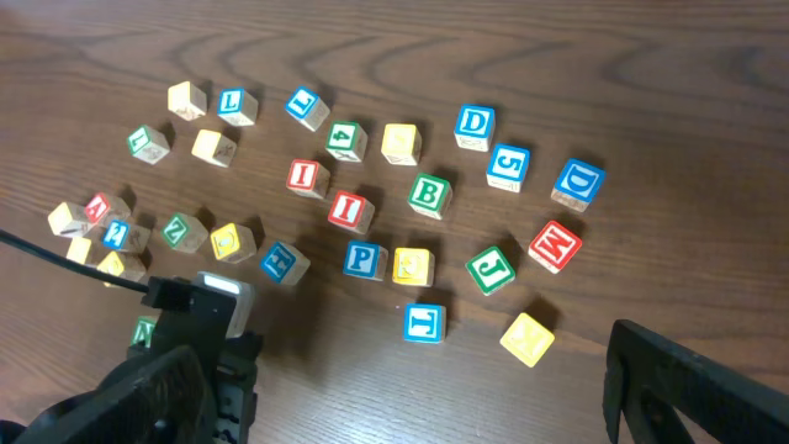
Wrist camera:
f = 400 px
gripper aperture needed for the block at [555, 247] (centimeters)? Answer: 2.8cm
